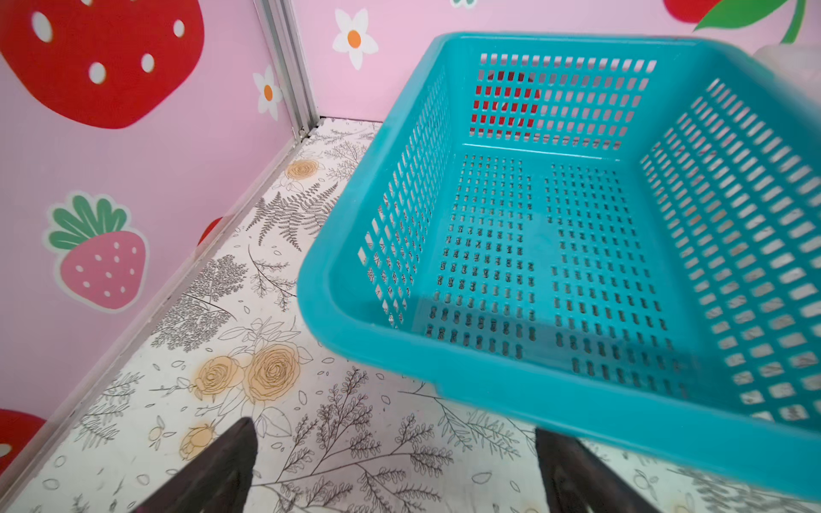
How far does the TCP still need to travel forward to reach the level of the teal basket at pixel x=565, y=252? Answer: 167 millimeters
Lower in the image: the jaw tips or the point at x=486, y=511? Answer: the point at x=486, y=511
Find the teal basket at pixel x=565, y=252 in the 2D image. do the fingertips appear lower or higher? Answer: lower
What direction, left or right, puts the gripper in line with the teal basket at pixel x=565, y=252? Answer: right
